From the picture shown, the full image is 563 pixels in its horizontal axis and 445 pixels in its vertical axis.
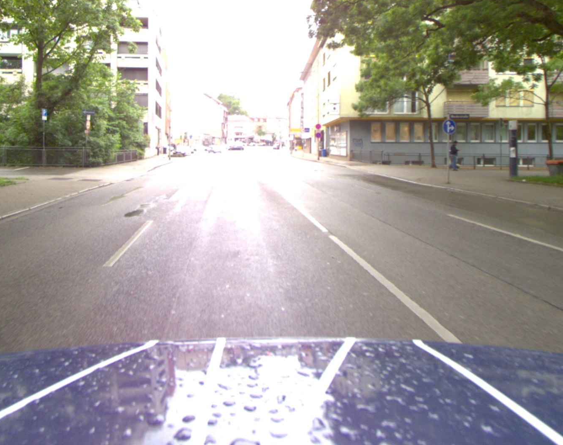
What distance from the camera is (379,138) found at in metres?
35.1

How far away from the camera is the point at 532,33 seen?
62.1ft

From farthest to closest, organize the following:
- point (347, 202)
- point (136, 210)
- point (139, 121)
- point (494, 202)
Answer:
point (139, 121), point (494, 202), point (347, 202), point (136, 210)

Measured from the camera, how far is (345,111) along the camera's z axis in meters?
32.9

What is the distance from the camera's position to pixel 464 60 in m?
22.4

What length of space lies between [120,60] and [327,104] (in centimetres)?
2432

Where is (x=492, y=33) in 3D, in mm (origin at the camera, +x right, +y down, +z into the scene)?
(9232, -8420, 17279)

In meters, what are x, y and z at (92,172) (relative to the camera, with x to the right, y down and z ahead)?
(-10.56, -2.68, 19.88)

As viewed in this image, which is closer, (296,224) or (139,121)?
(296,224)

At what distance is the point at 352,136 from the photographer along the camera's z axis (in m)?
34.6

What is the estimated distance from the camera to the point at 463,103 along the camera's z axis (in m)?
35.1

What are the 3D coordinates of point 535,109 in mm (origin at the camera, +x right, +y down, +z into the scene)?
(21810, -10139, 35937)

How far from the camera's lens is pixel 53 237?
6.80 meters

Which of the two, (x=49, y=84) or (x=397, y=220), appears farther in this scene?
(x=49, y=84)

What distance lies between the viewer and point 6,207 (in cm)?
925

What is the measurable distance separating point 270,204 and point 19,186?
32.3 feet

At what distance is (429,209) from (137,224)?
24.3 ft

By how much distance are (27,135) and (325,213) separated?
21.4 meters

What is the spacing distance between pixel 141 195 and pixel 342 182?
866cm

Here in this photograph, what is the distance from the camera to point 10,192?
453 inches

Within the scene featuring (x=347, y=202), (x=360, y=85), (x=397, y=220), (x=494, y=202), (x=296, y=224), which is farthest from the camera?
(x=360, y=85)

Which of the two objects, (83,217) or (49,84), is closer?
(83,217)

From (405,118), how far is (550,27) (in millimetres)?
19193
